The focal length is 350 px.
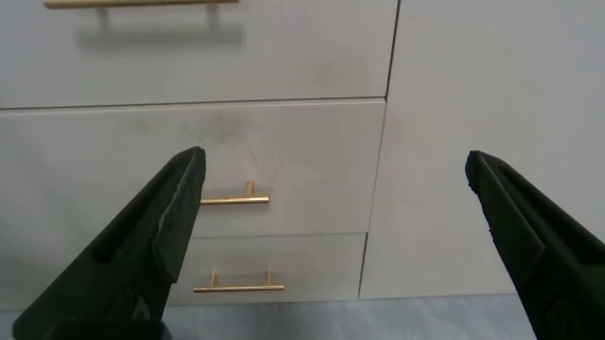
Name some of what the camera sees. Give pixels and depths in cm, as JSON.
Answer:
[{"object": "drawer fronts", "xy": [235, 160], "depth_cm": 40.6}]

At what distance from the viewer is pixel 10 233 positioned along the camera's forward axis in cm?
50.8

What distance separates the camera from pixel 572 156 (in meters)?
0.425

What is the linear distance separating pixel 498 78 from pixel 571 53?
6.8 cm

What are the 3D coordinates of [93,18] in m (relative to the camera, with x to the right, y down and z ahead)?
(-0.173, -0.126, 0.290)

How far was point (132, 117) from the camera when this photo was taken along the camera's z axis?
35.9 cm

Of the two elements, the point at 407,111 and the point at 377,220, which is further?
the point at 377,220

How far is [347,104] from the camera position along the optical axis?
356 mm

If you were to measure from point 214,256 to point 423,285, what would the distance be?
0.390 m

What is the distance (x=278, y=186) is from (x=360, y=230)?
154 mm

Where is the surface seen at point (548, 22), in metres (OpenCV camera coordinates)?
(0.220, -0.132, 0.301)

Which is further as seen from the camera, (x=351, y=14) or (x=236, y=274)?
(x=236, y=274)

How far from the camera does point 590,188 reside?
0.474 m

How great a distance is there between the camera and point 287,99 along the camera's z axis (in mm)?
354

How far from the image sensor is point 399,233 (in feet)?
1.720

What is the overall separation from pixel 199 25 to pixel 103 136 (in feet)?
0.566

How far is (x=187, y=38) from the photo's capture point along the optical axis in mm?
305
